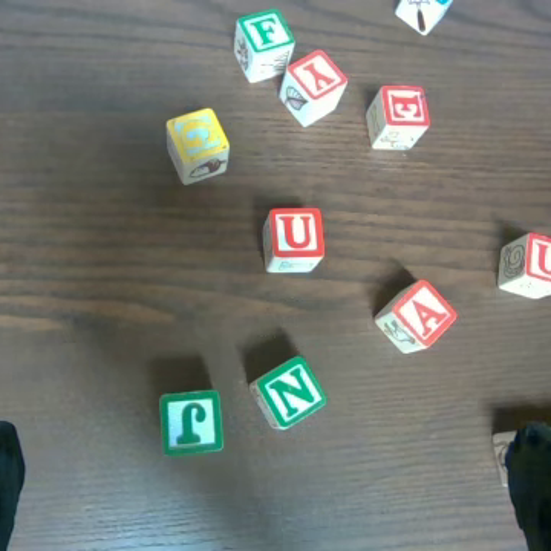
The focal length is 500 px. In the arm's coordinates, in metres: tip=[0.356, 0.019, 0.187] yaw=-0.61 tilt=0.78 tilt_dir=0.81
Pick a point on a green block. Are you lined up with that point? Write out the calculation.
Green block: at (190, 410)
Where the gripper would land if it went straight down: (209, 442)
Gap right in the image ≈ -0.010 m
Gap up in the image ≈ 0.015 m
Image right, in the arm's axes = (cos(yaw), sin(yaw)) = (cos(-0.61), sin(-0.61)) = (0.820, -0.573)
Image up, in the arm's axes = (-sin(yaw), cos(yaw)) = (0.573, 0.820)
Move = gap right × image right + gap up × image up = -0.010 × (0.820, -0.573) + 0.015 × (0.573, 0.820) = (0.000, 0.018) m
Goal = tip + move = (0.356, 0.019) + (0.000, 0.018) = (0.356, 0.037) m
Distance to move = √(0.000² + 0.018²) = 0.018 m
Lined up (within 0.02 m)? 0.018 < 0.02, so yes
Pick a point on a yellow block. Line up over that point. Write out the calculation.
Yellow block: at (193, 129)
Where the gripper would land if it went straight down: (209, 442)
Gap right in the image ≈ -0.017 m
Gap up in the image ≈ 0.177 m
Image right, in the arm's axes = (cos(yaw), sin(yaw)) = (cos(-0.61), sin(-0.61)) = (0.820, -0.573)
Image up, in the arm's axes = (-sin(yaw), cos(yaw)) = (0.573, 0.820)
Move = gap right × image right + gap up × image up = -0.017 × (0.820, -0.573) + 0.177 × (0.573, 0.820) = (0.087, 0.155) m
Goal = tip + move = (0.356, 0.019) + (0.087, 0.155) = (0.443, 0.174) m
Distance to move = √(0.087² + 0.155²) = 0.178 m
Already lined up (within 0.02 m)? 0.178 ≥ 0.02, so no
